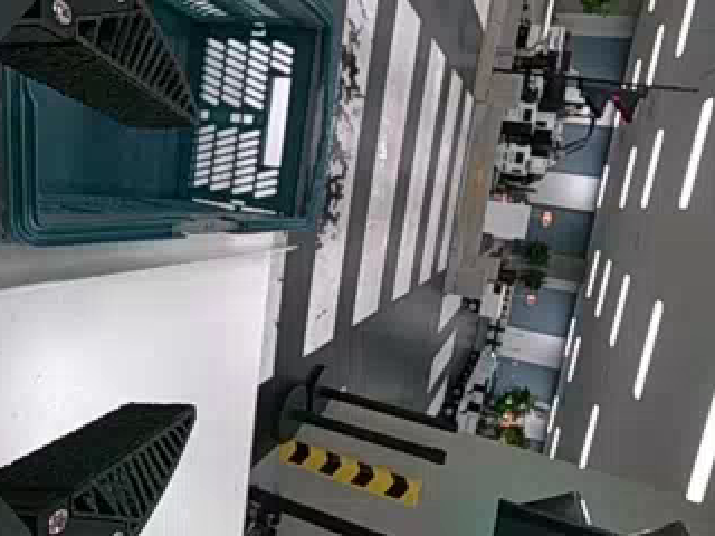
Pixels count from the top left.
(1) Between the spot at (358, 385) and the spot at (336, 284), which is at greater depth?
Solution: the spot at (358, 385)
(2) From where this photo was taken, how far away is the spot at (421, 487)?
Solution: roughly 2.57 m
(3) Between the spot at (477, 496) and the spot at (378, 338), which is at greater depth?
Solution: the spot at (378, 338)
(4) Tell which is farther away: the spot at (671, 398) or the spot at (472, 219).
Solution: the spot at (472, 219)
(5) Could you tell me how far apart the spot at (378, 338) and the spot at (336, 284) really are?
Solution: roughly 1.26 m
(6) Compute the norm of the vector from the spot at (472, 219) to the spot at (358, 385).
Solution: roughly 4.10 m
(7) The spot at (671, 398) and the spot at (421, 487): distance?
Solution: roughly 3.53 m
